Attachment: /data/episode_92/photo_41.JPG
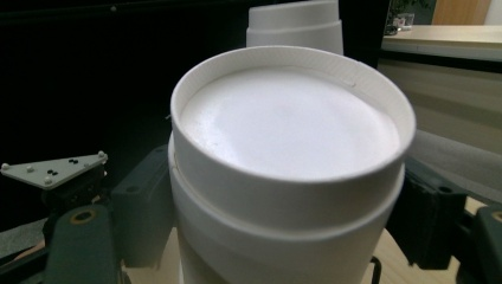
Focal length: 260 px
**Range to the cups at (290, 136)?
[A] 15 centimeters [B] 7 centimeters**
[B] 7 centimeters

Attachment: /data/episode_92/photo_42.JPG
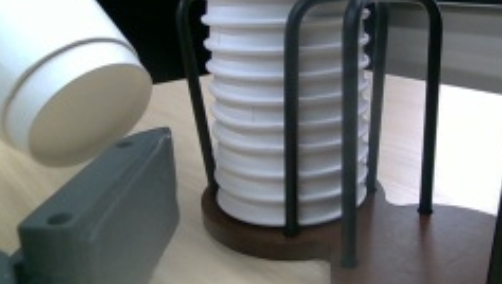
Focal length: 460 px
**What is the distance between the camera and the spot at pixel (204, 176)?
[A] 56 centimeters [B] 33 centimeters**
[B] 33 centimeters

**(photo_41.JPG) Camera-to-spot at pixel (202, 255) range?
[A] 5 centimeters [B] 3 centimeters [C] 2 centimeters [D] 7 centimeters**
[D] 7 centimeters

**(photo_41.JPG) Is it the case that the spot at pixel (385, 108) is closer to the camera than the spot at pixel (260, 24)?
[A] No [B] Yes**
[B] Yes

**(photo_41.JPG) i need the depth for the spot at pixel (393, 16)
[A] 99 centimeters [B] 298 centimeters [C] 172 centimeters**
[C] 172 centimeters

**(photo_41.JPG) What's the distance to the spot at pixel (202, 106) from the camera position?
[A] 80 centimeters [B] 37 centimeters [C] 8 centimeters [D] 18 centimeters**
[C] 8 centimeters

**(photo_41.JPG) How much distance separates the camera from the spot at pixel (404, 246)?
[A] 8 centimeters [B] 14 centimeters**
[A] 8 centimeters

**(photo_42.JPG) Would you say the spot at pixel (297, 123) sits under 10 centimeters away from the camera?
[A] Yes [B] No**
[B] No

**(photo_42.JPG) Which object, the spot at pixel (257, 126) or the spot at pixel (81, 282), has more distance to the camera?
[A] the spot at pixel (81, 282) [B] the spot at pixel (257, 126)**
[B] the spot at pixel (257, 126)

